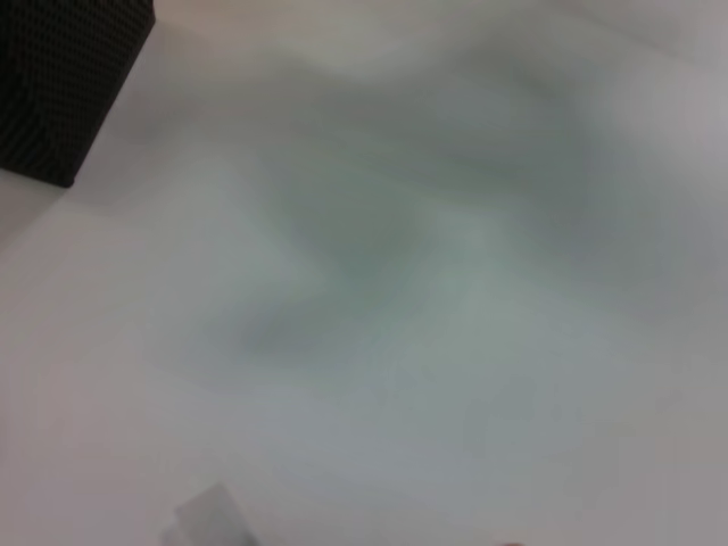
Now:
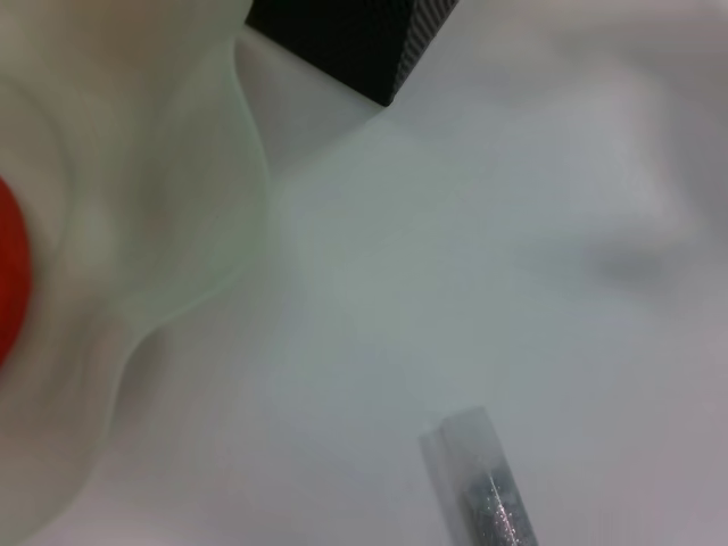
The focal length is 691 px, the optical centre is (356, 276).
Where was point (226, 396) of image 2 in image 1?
out of view
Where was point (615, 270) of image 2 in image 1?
[342, 299]
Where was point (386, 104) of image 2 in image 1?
[67, 185]
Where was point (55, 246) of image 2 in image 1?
out of view
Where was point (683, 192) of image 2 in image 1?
[392, 210]
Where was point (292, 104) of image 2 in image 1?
out of view
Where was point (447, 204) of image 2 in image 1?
[156, 272]
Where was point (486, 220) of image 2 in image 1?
[200, 279]
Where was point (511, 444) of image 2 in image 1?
[266, 509]
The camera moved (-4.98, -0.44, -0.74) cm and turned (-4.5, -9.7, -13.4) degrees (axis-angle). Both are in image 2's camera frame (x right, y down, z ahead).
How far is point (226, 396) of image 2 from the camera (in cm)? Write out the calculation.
In image 1: out of view, so can't triangulate
Depth ≈ 20.3 cm
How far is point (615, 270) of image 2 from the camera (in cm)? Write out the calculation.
In image 1: (342, 299)
Lens distortion: small
Corrected for the turn = (342, 299) rotated by (4.5, 9.7, 13.4) degrees = (460, 255)
Parallax in x = 460 − 615 = -155 px
Pixels from centre = 460 − 356 = 104 px
Depth = (focal length × move right − pixels from centre × move ahead) ÷ parallax = (691 × (-4.98) − 104 × (-0.74)) ÷ (-155) = (-3441.18 − (-76.96)) ÷ (-155) = -3364.22 ÷ (-155) = 21.7 cm
